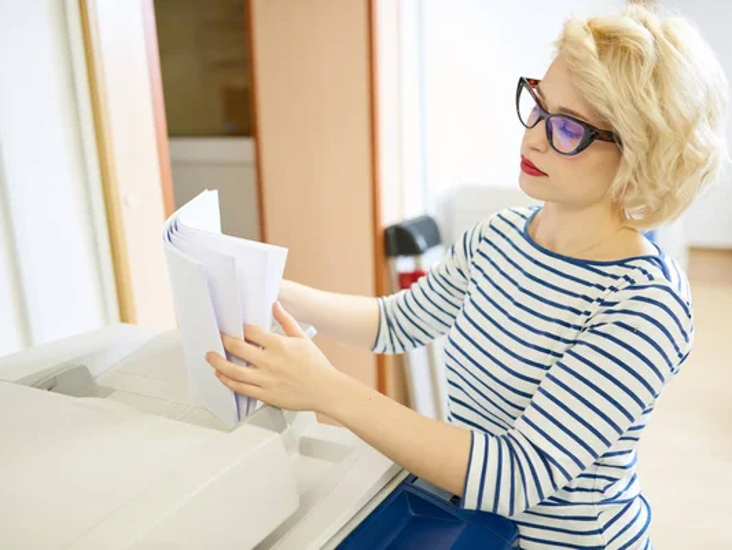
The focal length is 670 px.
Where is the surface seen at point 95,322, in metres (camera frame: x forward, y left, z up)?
(1.32, 0.53, -0.09)

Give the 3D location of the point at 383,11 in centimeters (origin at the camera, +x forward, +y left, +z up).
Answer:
(188, -5, 73)

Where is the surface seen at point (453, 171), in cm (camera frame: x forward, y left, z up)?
(238, -31, 37)

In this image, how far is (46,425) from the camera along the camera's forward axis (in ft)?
2.39

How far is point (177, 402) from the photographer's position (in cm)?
86

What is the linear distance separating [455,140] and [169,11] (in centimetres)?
130

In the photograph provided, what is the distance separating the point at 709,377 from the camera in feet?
8.96

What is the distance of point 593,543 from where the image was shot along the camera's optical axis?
34.1 inches

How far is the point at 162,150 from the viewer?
1.38 m

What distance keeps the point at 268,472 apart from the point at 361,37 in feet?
4.79

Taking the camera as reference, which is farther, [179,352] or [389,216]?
[389,216]

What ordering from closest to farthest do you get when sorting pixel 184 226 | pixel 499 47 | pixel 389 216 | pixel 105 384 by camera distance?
pixel 184 226, pixel 105 384, pixel 389 216, pixel 499 47

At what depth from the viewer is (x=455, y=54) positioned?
2.28 m

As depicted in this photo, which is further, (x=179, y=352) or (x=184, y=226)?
(x=179, y=352)

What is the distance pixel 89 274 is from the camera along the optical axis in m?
1.30

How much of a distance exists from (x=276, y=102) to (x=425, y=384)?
3.25 ft

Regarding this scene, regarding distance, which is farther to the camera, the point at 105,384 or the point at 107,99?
the point at 107,99

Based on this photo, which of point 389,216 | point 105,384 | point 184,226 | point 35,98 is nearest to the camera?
point 184,226

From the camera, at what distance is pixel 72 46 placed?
1.21m

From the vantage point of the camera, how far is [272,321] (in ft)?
2.84

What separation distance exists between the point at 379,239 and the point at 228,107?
1056 mm

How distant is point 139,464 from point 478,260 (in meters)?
0.57

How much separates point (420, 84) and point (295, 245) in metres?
0.64
